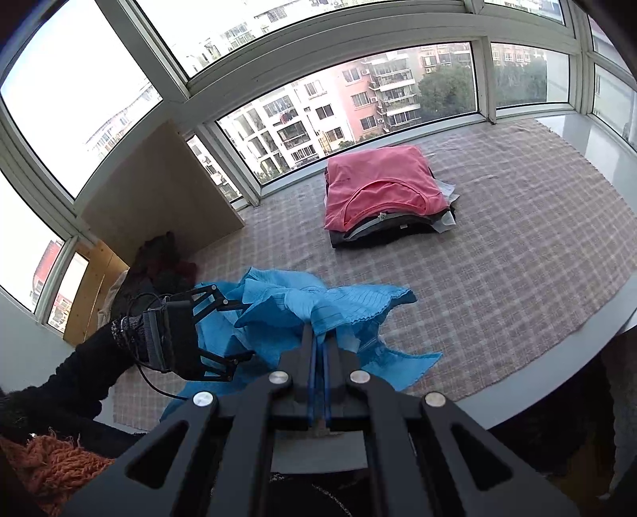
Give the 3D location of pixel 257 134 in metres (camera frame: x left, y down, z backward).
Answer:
(0.179, -0.383, -0.626)

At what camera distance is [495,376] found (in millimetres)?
264

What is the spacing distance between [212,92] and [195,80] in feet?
0.243

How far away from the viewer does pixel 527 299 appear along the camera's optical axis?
0.296 meters

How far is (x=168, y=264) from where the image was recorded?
63.8cm

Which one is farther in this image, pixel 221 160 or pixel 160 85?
pixel 221 160

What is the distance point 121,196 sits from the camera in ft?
1.756

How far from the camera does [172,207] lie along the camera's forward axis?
61.2 centimetres

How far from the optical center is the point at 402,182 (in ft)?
1.437

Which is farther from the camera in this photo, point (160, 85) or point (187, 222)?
point (187, 222)

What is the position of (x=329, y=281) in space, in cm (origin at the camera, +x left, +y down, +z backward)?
(-2.0, 3.1, -47.4)

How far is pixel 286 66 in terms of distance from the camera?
421mm

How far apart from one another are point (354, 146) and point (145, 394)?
0.960m

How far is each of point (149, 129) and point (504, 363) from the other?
2.951 ft

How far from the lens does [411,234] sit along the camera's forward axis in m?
0.459

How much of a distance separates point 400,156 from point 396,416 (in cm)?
51.8

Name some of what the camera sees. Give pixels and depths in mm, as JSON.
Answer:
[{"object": "checked cloth", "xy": [518, 247], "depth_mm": 347}, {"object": "wooden box", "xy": [159, 191], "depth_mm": 565}]

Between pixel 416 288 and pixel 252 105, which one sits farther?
pixel 252 105
